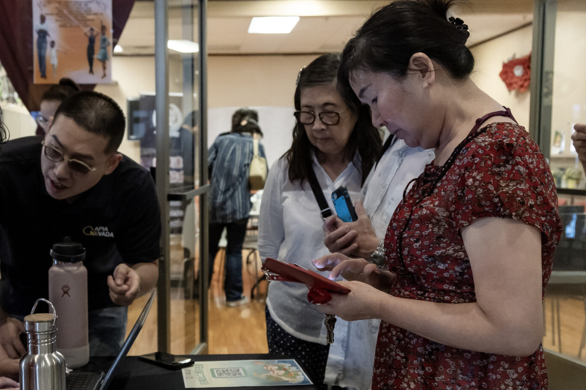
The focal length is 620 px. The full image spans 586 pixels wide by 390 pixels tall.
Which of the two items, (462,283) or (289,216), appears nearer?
(462,283)

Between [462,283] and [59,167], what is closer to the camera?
[462,283]

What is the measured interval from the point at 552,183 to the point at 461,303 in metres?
0.24

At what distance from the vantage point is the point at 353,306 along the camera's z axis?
112 centimetres

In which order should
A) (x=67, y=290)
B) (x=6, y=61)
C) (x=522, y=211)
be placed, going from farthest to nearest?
(x=6, y=61) > (x=67, y=290) > (x=522, y=211)

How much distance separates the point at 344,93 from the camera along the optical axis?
136 centimetres

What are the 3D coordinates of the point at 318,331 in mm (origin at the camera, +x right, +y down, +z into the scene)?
(70, 407, 1867)

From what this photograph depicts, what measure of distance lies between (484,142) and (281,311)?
100 cm

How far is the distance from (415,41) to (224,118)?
779cm

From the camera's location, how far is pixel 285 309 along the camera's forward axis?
189 cm

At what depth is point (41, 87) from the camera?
2841 millimetres

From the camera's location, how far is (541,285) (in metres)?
1.06

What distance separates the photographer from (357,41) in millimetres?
1213

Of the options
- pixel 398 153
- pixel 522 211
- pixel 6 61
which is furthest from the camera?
pixel 6 61

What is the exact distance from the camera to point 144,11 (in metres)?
2.86

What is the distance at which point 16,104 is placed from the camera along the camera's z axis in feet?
9.24

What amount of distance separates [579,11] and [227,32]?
15.8 ft

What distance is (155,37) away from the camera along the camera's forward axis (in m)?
2.54

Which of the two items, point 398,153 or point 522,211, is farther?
point 398,153

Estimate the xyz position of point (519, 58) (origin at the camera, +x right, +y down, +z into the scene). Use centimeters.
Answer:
(262, -160, 786)

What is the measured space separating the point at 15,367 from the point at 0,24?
2088 mm

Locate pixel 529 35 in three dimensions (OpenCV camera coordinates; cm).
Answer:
(270, -184, 782)

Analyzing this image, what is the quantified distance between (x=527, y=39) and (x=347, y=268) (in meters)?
7.15
